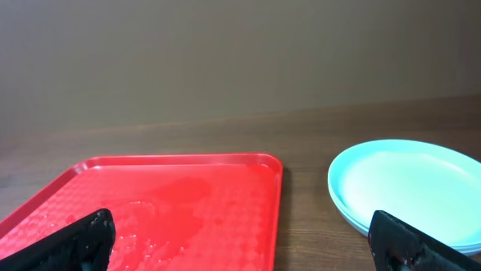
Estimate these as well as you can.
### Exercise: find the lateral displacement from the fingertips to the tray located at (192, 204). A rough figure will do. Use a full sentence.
Laterally, the tray located at (192, 204) lies away from the gripper tips by 7 cm left.

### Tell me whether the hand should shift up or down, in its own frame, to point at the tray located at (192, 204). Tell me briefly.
It's down in the gripper's frame.

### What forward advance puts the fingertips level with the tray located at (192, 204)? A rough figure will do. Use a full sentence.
The axial distance from the jaws to the tray located at (192, 204) is 23 cm.

